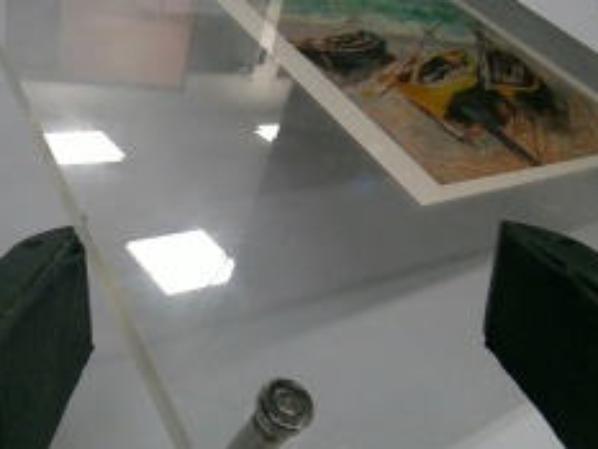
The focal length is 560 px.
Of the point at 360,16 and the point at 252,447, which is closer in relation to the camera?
the point at 252,447

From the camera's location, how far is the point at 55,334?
73mm

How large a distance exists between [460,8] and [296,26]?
0.448ft

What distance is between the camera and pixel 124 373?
4.95 inches

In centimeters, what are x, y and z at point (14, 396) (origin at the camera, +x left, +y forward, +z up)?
(3.3, 6.1, -2.0)

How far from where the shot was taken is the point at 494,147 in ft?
0.594

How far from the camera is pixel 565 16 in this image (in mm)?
474

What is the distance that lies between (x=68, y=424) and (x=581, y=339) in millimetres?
104

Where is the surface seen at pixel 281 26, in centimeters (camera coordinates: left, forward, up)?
(0.7, 19.8, 7.0)

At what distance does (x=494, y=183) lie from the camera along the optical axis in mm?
162

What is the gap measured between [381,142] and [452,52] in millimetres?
108

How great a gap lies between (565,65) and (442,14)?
67mm

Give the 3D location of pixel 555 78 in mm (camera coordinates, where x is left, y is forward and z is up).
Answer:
(-114, 266, 66)

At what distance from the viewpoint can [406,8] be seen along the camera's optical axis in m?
0.262

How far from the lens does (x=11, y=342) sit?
0.060 m

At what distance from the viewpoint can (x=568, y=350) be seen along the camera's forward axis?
8.3cm

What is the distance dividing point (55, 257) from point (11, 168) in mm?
85

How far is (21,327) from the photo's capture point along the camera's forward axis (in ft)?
0.206

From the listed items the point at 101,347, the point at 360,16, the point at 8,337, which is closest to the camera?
the point at 8,337

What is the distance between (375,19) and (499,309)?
6.69 inches

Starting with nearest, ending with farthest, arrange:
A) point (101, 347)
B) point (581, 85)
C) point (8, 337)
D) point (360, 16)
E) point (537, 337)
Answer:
point (8, 337) → point (537, 337) → point (101, 347) → point (360, 16) → point (581, 85)

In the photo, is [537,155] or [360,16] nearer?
[537,155]

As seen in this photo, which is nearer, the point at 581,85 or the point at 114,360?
the point at 114,360
